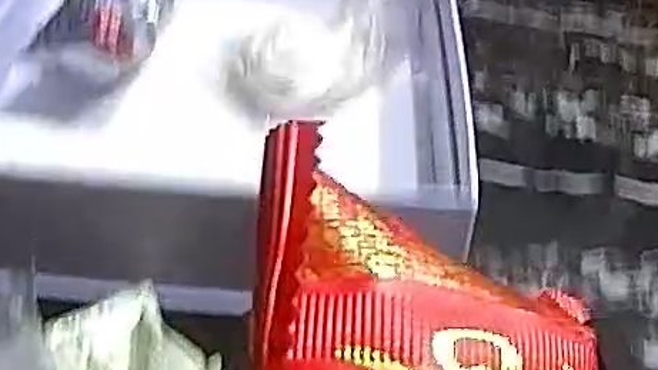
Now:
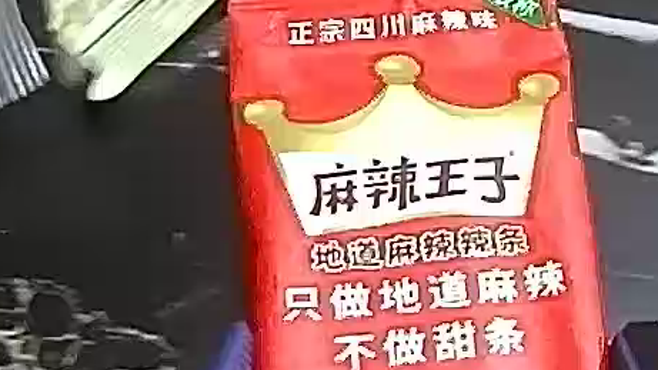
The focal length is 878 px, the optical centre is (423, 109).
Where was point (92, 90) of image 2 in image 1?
out of view
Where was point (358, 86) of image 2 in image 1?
out of view
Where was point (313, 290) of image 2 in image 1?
out of view
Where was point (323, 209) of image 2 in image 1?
out of view
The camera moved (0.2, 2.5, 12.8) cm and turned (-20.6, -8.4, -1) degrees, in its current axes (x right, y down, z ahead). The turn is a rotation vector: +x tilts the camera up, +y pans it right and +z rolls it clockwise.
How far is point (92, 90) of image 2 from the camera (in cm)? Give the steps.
Same point in image 1: out of view, so can't triangulate
Depth: about 15.0 cm
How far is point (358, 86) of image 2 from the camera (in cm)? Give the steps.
Same point in image 1: out of view, so can't triangulate
Depth: about 13.7 cm
